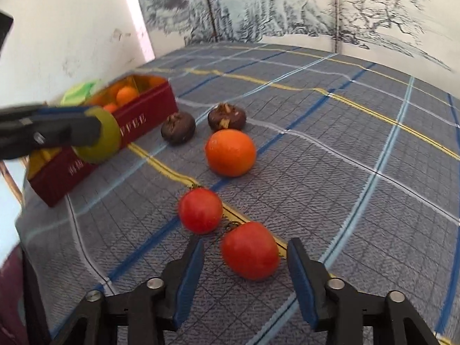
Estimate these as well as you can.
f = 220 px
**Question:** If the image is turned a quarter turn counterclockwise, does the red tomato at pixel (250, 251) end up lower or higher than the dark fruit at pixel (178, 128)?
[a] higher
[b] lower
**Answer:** [a] higher

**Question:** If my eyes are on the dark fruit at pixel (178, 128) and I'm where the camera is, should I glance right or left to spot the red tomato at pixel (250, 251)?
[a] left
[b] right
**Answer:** [b] right

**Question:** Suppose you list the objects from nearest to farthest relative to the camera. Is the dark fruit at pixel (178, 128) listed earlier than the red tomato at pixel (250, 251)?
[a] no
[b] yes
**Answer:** [a] no

